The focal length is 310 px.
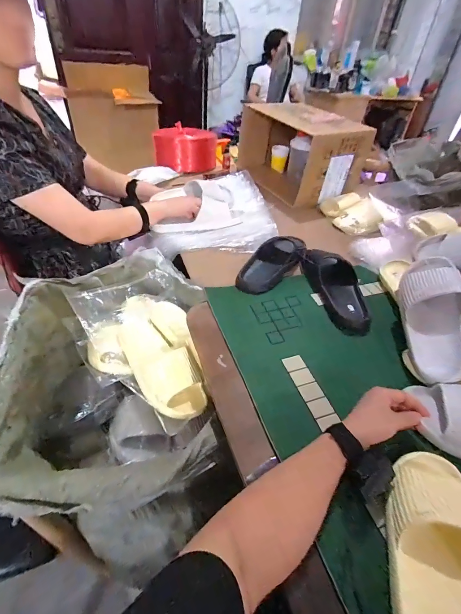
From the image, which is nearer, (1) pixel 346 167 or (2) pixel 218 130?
(1) pixel 346 167

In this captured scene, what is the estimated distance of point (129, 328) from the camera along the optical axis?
0.665 m

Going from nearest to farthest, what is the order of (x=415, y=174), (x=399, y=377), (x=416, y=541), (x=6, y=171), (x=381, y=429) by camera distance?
(x=416, y=541) → (x=381, y=429) → (x=399, y=377) → (x=6, y=171) → (x=415, y=174)

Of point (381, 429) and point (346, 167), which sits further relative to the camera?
point (346, 167)

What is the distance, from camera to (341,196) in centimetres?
108.1

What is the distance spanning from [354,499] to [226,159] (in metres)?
1.217

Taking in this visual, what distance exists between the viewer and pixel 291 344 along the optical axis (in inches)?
23.88

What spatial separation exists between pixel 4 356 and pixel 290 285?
1.900 feet

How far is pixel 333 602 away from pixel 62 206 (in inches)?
33.95

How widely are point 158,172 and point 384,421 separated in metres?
1.128

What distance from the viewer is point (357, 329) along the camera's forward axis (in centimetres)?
63.8

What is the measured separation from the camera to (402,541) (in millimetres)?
362

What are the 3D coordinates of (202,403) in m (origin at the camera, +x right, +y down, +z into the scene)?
(-0.053, 0.184, 0.592)

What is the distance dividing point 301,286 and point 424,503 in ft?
1.542

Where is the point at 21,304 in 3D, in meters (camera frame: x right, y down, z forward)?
(-0.400, -0.005, 0.596)

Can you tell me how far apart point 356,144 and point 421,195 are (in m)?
0.372

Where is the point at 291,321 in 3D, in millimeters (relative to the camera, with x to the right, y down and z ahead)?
(127, 30, 649)

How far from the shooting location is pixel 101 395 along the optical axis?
58.2 cm

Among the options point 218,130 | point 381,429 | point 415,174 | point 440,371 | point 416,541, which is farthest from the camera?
point 218,130

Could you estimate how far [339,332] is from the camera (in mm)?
644

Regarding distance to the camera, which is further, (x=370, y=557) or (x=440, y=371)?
(x=440, y=371)

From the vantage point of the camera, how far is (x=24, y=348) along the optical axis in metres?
0.590

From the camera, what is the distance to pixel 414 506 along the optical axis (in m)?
0.372
